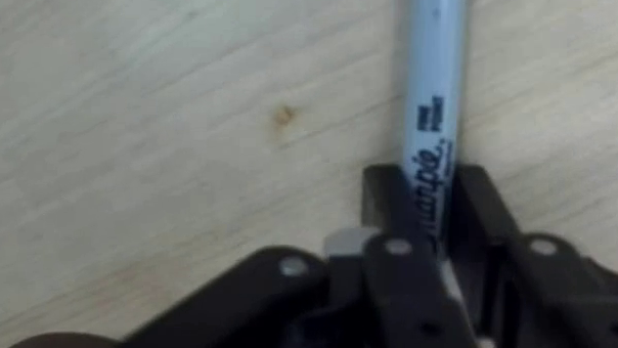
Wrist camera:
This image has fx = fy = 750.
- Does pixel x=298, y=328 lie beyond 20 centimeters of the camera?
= no
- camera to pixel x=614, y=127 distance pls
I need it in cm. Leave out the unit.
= 16.7
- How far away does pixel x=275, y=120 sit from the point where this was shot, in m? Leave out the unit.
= 0.170
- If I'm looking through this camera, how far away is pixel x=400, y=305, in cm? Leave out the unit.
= 10.4
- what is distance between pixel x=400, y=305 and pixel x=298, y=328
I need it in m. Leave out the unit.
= 0.021
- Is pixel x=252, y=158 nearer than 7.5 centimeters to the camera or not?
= no
